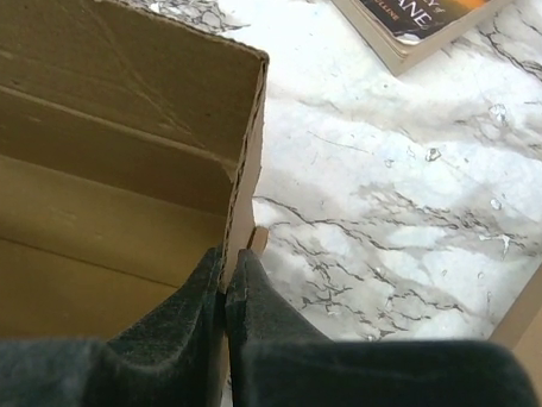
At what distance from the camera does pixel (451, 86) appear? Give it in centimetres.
26.8
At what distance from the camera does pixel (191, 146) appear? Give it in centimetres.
16.0
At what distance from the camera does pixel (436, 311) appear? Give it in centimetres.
24.1
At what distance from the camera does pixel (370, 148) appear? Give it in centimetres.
26.0
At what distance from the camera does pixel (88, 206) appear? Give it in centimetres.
21.9
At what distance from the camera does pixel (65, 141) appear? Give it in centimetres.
18.2
